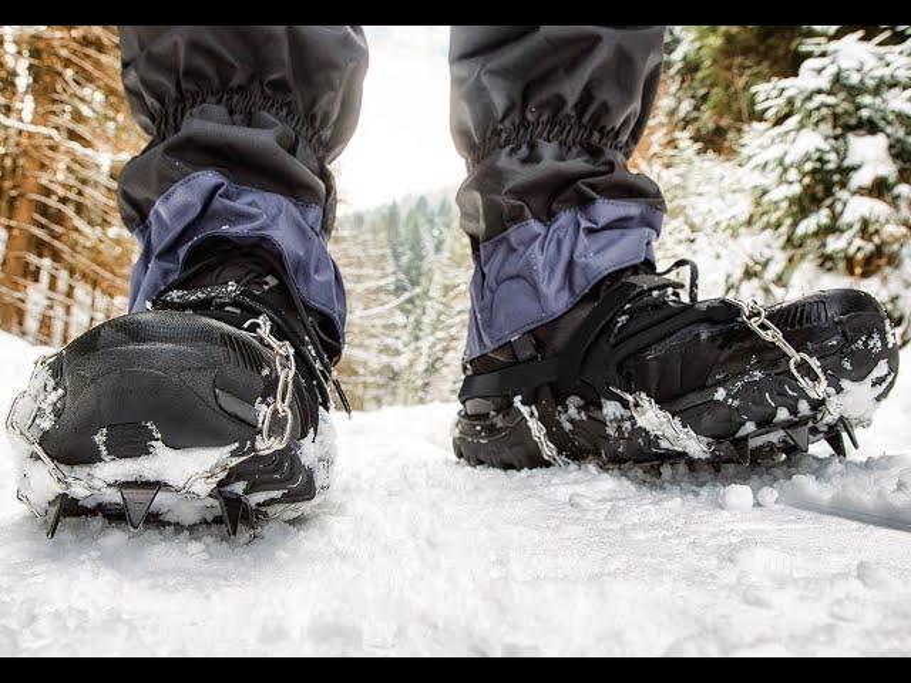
In the real world, how wide is the ice cleat at (679, 377)? Don't use digits. Four inches.
Which is nearest the camera out of the ice cleat at (679, 377) and the snow pants at (308, 115)? The ice cleat.
Next: overall length of the ice cleat at (679, 377). Don't use digits. Ten inches.
Give me the direct distance from the snow pants at (308, 115) to the ice cleat at (679, 377). Don't use digits. Twelve inches.
